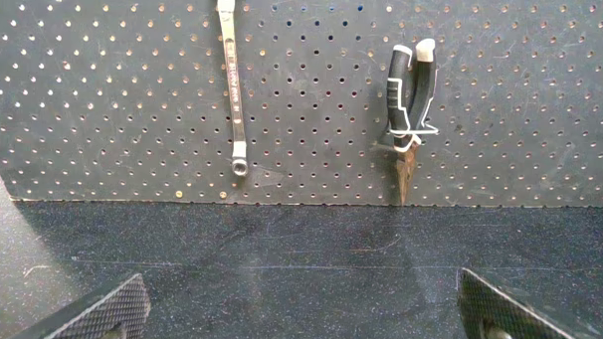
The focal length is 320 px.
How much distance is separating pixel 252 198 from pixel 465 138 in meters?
0.244

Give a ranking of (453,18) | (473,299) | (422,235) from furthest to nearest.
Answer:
1. (422,235)
2. (453,18)
3. (473,299)

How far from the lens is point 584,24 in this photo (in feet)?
0.969

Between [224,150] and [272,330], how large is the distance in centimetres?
19.1

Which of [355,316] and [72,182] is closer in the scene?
[355,316]

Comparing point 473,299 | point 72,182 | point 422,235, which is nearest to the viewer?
point 473,299

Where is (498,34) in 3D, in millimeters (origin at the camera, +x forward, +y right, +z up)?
(300, 181, 125)

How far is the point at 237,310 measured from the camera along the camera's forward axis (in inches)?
10.19

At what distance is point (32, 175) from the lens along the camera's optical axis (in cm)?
36.8

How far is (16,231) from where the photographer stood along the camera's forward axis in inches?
13.20

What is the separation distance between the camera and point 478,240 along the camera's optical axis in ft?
1.086

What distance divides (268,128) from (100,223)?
0.695ft

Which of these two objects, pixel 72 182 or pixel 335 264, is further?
pixel 72 182

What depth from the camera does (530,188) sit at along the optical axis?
37.0cm

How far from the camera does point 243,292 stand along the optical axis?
275mm

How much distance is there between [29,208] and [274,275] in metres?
0.311

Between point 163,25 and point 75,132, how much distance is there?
159 mm

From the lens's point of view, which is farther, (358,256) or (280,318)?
(358,256)

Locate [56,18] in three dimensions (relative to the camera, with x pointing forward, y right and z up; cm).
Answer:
(29.5, -22.9, 14.1)

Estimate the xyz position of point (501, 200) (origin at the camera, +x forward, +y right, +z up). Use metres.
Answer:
(0.377, 0.232, -0.036)

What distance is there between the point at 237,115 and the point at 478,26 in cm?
24.3

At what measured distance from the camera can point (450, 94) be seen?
32.5cm

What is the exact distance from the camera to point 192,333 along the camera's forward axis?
24.1cm
